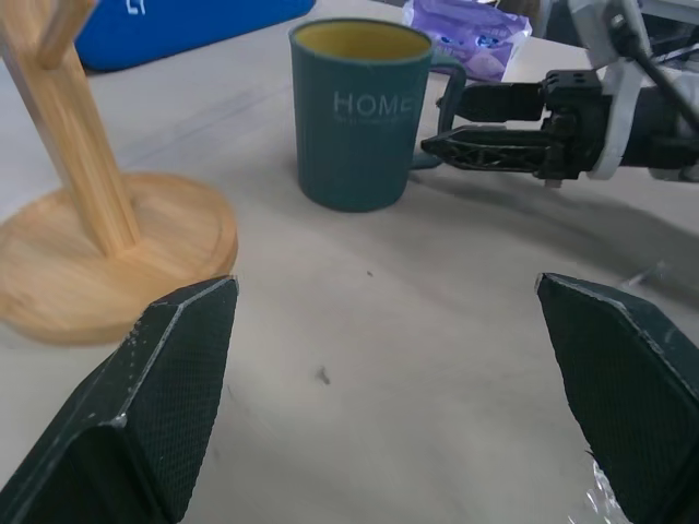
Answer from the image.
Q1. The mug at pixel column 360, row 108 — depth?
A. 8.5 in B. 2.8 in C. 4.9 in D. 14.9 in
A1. A

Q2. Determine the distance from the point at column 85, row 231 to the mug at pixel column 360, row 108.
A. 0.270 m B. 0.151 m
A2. B

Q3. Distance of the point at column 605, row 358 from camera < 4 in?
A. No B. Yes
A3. B

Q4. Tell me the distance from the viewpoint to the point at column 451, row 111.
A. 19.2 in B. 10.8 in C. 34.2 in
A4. B

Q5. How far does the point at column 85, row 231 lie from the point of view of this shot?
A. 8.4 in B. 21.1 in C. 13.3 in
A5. A

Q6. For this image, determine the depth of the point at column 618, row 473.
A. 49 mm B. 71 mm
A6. B

